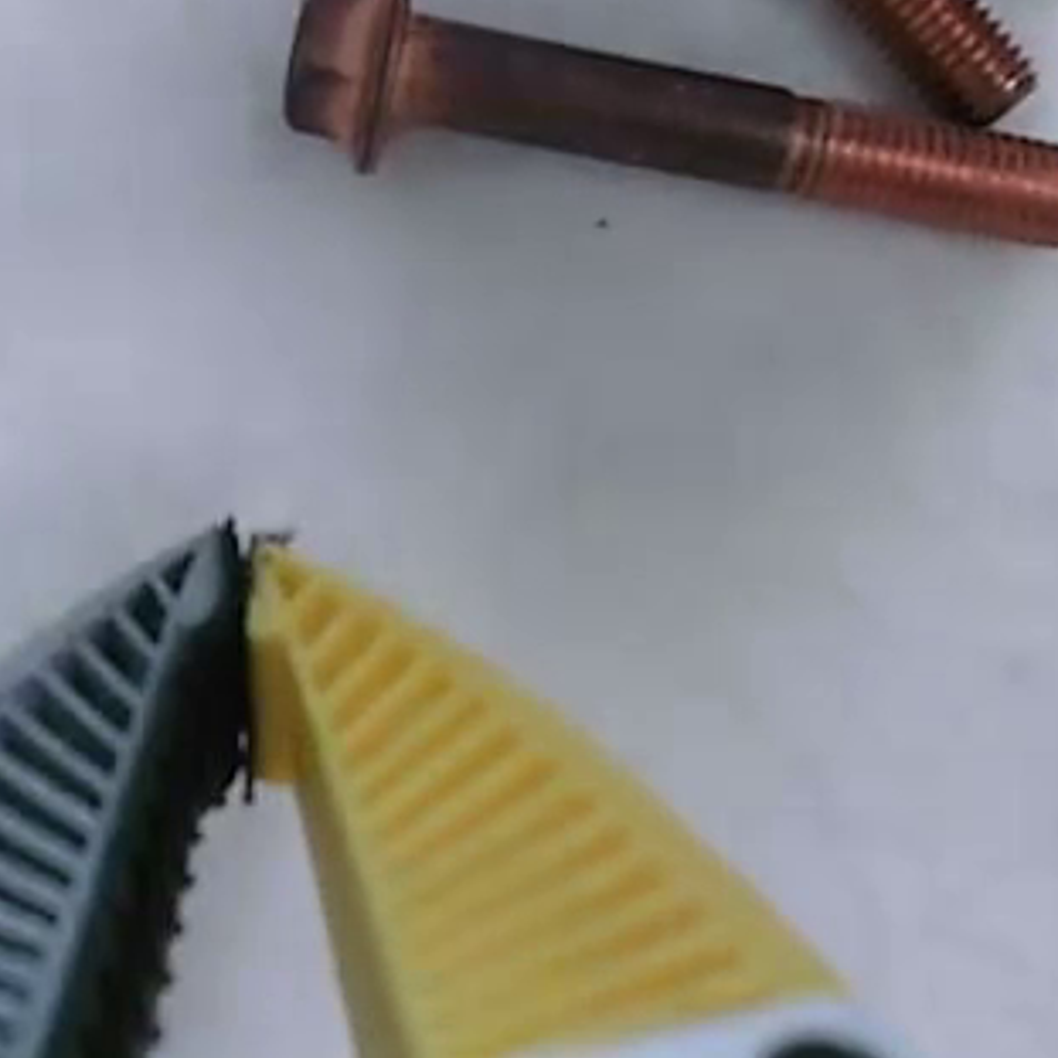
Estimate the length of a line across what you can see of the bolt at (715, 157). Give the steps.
True size ≈ 6.5 cm
Endpoints: (298, 34), (983, 237)
Apparent size = √((983 − 298)² + (237 − 34)²) = 714 px
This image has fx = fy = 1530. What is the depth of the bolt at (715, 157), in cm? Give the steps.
Depth = focal length × true size / apparent size = 1530 × 6.5 / 714 = 13.9 cm
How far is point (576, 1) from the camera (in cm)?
15.2
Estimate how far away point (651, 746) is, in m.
0.139
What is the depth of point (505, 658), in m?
0.141
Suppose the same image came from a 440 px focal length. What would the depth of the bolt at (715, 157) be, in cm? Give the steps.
Depth = focal length × true size / apparent size = 440 × 6.5 / 714 = 4.0 cm
